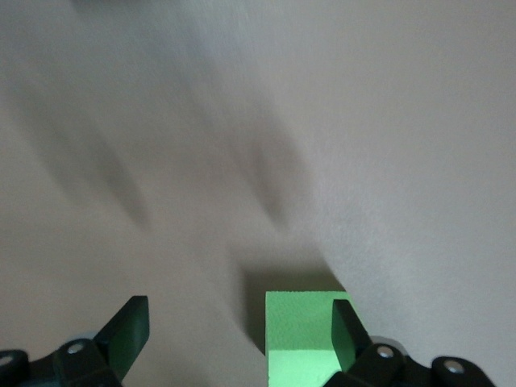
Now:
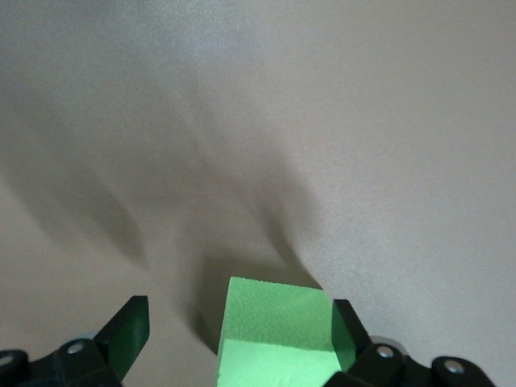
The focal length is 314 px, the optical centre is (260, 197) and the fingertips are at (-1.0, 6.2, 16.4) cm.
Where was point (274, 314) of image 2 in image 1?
[306, 322]
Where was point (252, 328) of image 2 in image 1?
[289, 338]
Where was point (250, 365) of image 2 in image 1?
[292, 368]
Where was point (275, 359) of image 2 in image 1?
[311, 361]
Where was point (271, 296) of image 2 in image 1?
[301, 305]
